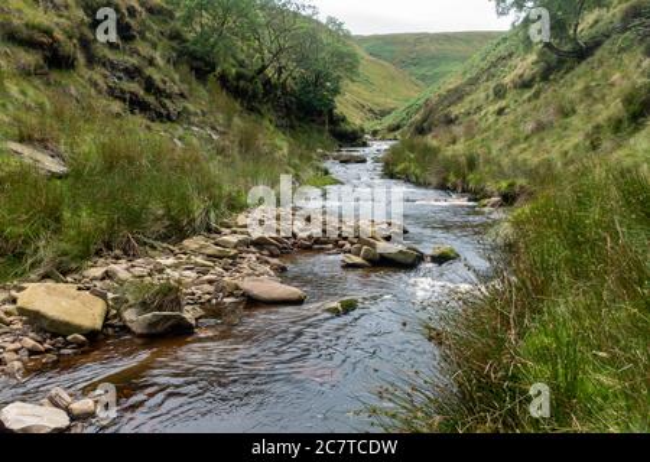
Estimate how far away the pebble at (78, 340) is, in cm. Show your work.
Endpoints: (66, 337), (88, 342)
Physical span ≈ 20.4 cm
Apparent span = √((88 − 66)² + (342 − 337)²) = 23 px
Focal length ≈ 580 px
Distance = focal length × physical span / apparent span = 580 × 20.4 / 23 = 514.4 cm
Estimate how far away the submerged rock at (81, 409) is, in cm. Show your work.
Endpoints: (67, 408), (96, 408)
Physical span ≈ 19.2 cm
Apparent span = 96 − 67 = 29 px
Distance = focal length × physical span / apparent span = 580 × 19.2 / 29 = 384.0 cm
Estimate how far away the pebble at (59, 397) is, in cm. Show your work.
Endpoints: (49, 391), (70, 404)
Physical span ≈ 17.1 cm
Apparent span = √((70 − 49)² + (404 − 391)²) = 25 px
Distance = focal length × physical span / apparent span = 580 × 17.1 / 25 = 396.7 cm
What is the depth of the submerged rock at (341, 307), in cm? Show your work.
Endpoints: (324, 309), (358, 302)
Physical span ≈ 39.6 cm
Apparent span = √((358 − 324)² + (309 − 302)²) = 35 px
Distance = focal length × physical span / apparent span = 580 × 39.6 / 35 = 656.2 cm
